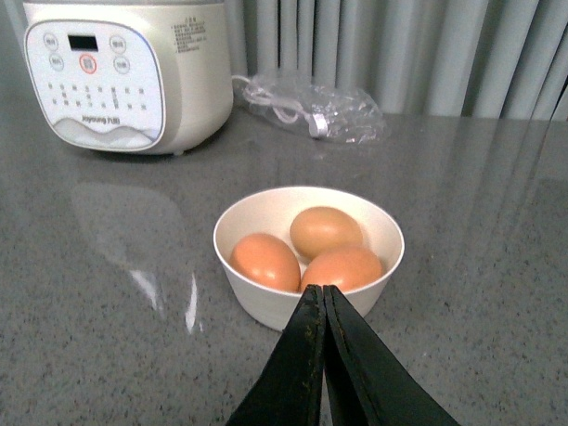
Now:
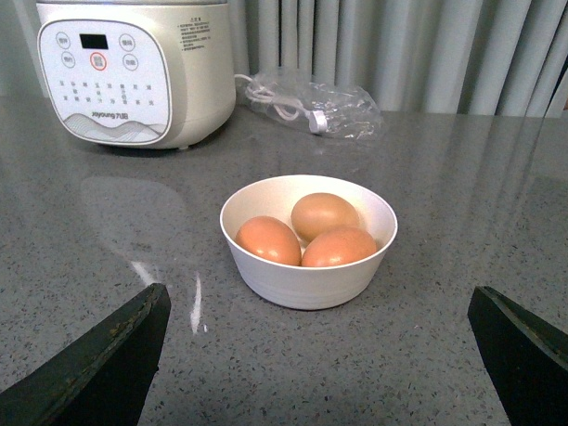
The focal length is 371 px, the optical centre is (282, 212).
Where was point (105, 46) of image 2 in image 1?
[95, 48]
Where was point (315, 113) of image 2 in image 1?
[315, 117]
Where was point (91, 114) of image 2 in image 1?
[81, 119]
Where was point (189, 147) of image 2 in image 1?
[184, 152]
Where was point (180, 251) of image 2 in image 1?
[172, 268]
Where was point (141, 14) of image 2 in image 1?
[133, 14]
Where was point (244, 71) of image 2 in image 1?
[242, 71]
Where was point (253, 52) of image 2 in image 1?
[252, 52]
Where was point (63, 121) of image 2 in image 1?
[52, 125]
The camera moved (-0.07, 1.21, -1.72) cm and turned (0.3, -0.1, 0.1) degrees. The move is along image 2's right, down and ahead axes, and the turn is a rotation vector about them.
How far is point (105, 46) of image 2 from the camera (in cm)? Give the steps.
Match in image 1: (95, 48)
Lens distortion: small
With the camera's turn undone = (95, 48) rotated by (-0.3, 0.1, -0.1) degrees = (96, 51)
Shift in x = 96 - 105 = -9 px, too small to triangulate
Estimated depth: about 37.4 cm
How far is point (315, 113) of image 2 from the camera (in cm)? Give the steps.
Match in image 1: (315, 117)
Lens distortion: small
With the camera's turn undone = (315, 117) rotated by (-0.3, 0.1, -0.1) degrees = (315, 119)
Shift in y = 119 - 113 = 6 px, too small to triangulate
Estimated depth: about 52.3 cm
